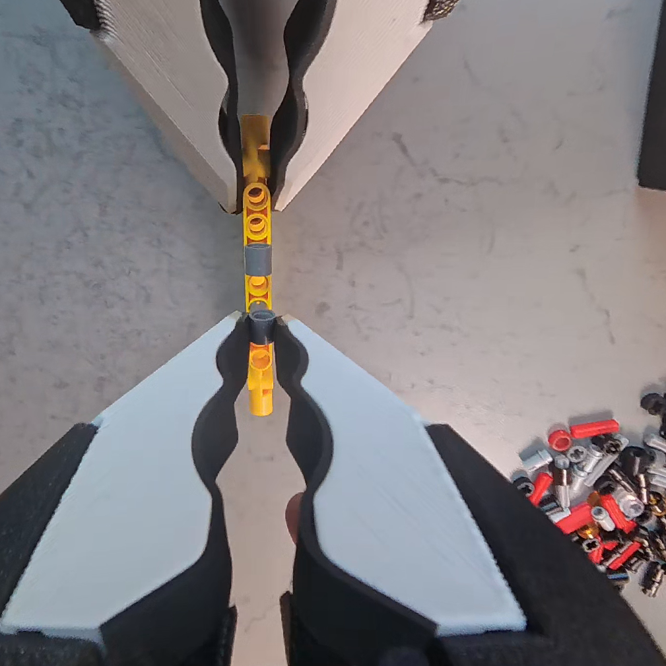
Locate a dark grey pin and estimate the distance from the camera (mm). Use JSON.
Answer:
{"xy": [259, 327], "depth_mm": 146}

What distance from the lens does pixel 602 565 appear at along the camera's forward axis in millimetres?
235

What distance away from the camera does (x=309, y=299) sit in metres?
0.183

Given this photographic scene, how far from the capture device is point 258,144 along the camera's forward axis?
14.7 centimetres

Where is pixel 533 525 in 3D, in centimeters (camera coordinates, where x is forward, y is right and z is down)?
(7.8, 2.8, 2.8)

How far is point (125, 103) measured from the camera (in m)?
0.155

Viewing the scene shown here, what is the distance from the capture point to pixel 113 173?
0.161m

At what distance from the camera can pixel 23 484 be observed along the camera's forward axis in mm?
75

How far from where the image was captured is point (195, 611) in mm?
66

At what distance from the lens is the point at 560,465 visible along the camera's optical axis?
0.695 feet

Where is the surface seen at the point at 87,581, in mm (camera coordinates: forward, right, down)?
(62, -32, 32)
